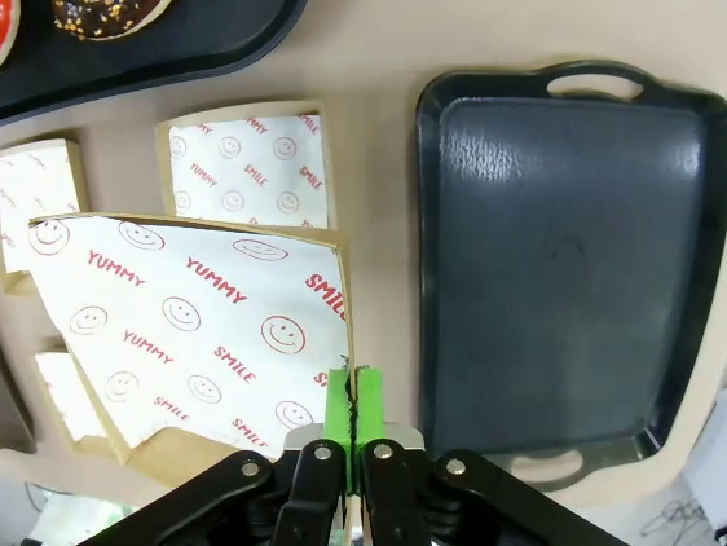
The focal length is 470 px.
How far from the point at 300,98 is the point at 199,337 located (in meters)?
0.234

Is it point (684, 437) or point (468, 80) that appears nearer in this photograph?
point (468, 80)

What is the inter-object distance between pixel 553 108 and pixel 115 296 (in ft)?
1.060

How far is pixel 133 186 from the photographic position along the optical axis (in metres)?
0.365

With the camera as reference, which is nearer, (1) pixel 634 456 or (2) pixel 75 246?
(2) pixel 75 246

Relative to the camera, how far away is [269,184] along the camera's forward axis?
360mm

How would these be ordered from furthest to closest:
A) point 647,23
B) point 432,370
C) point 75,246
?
point 432,370
point 647,23
point 75,246

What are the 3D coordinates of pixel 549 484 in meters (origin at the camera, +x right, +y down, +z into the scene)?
(0.200, 0.226, 0.443)

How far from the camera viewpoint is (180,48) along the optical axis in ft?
1.038

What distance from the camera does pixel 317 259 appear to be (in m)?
0.142

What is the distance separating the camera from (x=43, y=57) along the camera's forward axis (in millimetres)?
313

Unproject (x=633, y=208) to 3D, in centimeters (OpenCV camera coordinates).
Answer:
(23.1, -5.4, 35.4)

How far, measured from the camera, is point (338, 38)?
0.316 m

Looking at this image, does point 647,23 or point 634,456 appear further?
point 634,456

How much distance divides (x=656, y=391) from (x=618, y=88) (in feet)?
1.036

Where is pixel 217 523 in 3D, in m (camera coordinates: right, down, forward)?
(-0.031, 0.055, 0.089)

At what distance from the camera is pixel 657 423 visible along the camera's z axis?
0.435m

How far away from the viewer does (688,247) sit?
36.5cm

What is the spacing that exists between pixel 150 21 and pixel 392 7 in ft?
0.596

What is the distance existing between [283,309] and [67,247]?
0.082 meters

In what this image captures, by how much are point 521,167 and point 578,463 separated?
328mm

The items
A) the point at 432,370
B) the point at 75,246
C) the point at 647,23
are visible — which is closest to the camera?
the point at 75,246

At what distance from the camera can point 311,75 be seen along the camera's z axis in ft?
1.076
